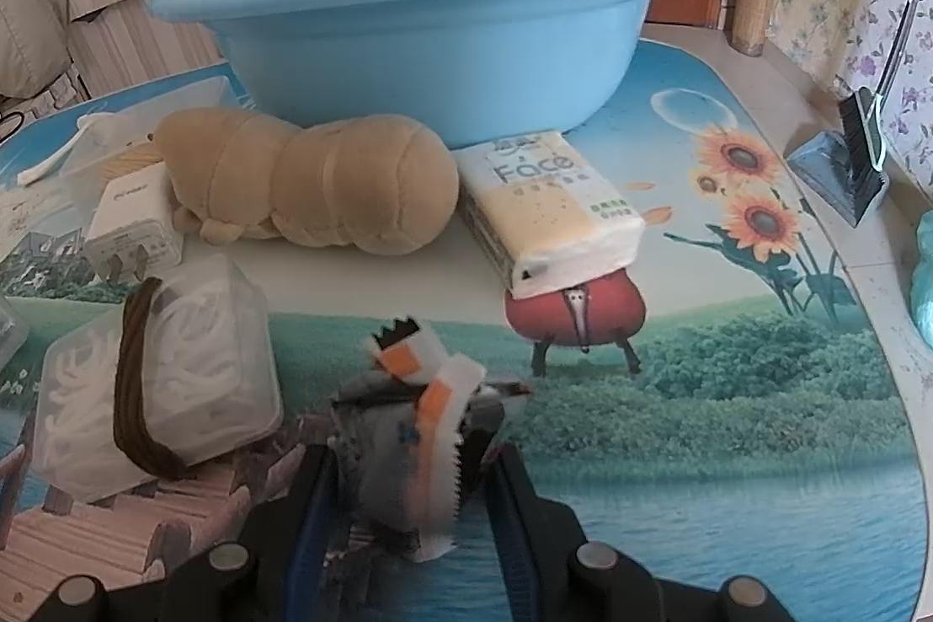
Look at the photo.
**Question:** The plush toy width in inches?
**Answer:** Roughly 1.5 inches.

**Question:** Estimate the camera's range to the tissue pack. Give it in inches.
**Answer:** Roughly 6.0 inches.

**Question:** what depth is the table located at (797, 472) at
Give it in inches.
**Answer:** Roughly 4.4 inches.

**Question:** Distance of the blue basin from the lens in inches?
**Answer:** Roughly 5.3 inches.

